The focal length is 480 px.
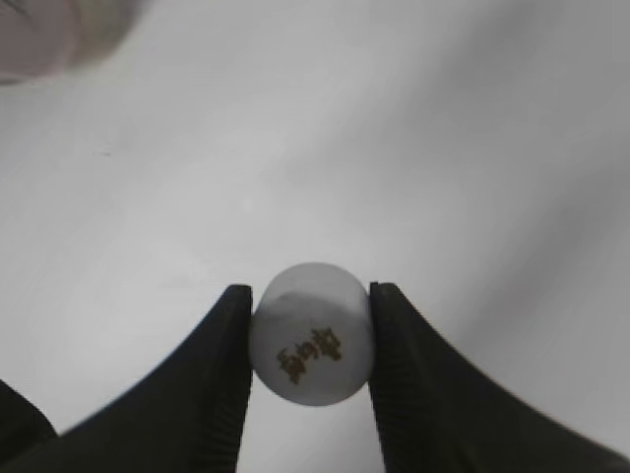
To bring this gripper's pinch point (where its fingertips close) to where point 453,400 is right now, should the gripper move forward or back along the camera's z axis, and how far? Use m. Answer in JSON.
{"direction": "back", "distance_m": 0.050}

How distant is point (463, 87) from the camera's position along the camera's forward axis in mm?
225

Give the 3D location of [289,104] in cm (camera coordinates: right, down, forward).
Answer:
(-1.3, -5.5, 23.5)

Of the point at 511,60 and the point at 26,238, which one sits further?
the point at 26,238

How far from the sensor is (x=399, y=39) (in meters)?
0.23

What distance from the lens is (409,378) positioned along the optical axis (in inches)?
3.12

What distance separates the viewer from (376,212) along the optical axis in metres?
0.24

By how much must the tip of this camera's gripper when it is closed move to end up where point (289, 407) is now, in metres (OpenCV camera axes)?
(-0.014, 0.078, 0.145)

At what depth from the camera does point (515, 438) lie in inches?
2.41

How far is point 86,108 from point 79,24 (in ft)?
0.13

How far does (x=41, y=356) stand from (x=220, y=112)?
175 millimetres

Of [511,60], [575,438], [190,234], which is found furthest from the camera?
[190,234]

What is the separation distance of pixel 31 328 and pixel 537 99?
29.3 centimetres

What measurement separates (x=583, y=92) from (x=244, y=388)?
0.659 ft

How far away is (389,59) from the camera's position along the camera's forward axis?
0.743 ft

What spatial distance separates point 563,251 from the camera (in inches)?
9.16

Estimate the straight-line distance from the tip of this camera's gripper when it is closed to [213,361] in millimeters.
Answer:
41

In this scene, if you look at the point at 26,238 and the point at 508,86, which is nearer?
the point at 508,86

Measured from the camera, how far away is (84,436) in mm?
63

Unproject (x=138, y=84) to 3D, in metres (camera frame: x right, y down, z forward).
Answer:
(-0.089, -0.067, 0.243)

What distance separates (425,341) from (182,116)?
0.19 m

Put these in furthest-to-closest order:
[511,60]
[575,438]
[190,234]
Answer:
[190,234] → [511,60] → [575,438]

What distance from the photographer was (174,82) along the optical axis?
24.1cm

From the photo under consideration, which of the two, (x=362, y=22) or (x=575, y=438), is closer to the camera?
(x=575, y=438)

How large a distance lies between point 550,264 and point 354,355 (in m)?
0.17

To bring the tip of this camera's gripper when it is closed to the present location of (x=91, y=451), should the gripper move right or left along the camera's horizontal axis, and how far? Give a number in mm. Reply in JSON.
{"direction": "left", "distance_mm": 26}

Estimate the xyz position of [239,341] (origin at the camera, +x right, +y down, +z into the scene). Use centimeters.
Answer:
(-1.5, 2.4, 9.6)
